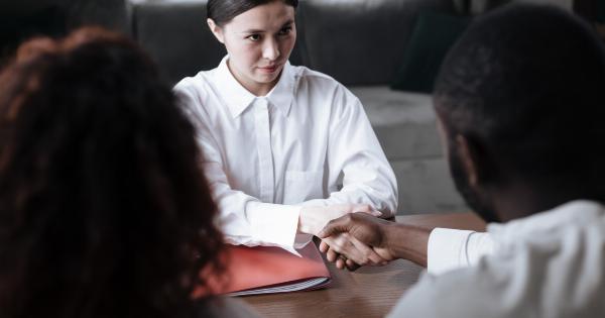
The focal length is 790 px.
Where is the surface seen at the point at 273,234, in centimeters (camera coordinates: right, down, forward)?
(-5, 14, 150)

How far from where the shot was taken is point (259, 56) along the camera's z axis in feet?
5.79

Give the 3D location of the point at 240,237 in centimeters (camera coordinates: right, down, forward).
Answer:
(-12, 15, 149)

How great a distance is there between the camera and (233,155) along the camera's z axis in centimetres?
180

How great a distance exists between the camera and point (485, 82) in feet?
2.87

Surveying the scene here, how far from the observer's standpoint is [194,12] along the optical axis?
3.70 metres

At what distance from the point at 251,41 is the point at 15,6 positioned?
204cm

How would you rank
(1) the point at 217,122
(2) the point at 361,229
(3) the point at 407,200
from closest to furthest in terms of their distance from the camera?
(2) the point at 361,229 → (1) the point at 217,122 → (3) the point at 407,200

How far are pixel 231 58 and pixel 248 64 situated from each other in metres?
0.08

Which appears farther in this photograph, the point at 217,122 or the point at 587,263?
the point at 217,122

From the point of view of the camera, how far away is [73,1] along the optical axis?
11.6 feet

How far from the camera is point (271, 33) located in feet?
5.74

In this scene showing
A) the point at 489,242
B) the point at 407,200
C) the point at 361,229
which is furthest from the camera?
the point at 407,200

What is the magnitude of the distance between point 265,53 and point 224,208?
0.37 meters

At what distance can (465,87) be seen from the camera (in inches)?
35.4

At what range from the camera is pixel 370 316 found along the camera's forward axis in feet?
3.96

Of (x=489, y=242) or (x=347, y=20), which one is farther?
(x=347, y=20)

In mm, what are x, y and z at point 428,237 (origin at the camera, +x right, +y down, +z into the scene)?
(221, 139, 1399)

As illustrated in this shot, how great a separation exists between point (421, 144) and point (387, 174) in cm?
171

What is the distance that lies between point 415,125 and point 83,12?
1.56 meters

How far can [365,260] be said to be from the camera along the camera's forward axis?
1420 millimetres

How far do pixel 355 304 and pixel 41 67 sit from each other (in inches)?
28.8

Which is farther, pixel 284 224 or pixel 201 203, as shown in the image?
pixel 284 224
